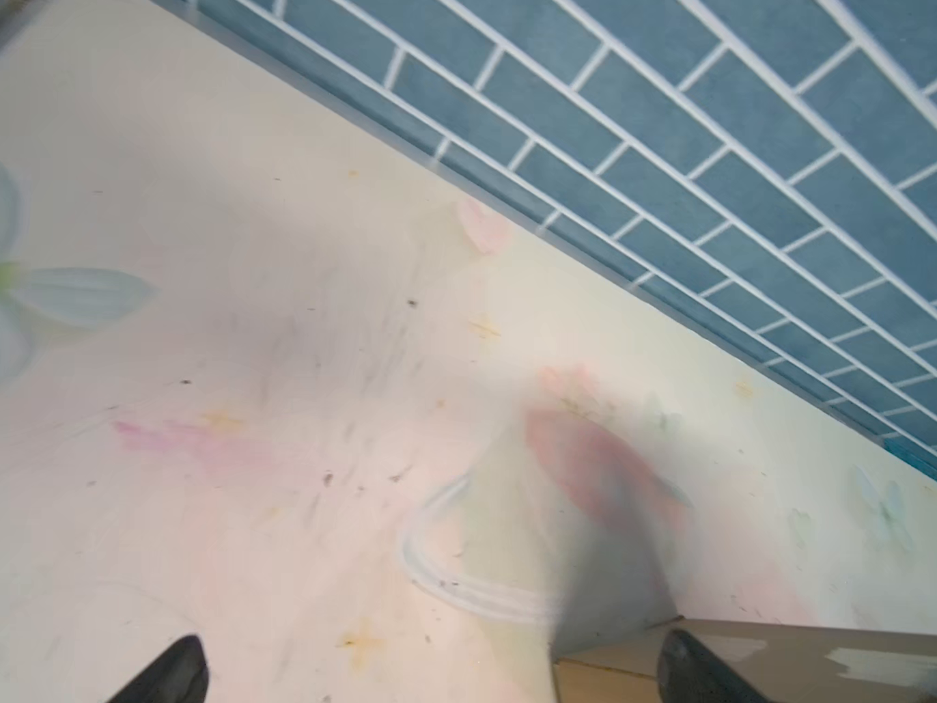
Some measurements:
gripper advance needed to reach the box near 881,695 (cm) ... 4.4
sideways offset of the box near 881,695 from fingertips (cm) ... right: 17.5
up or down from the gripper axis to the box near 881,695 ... down
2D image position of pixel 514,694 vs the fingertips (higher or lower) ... lower
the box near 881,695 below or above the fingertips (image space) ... below
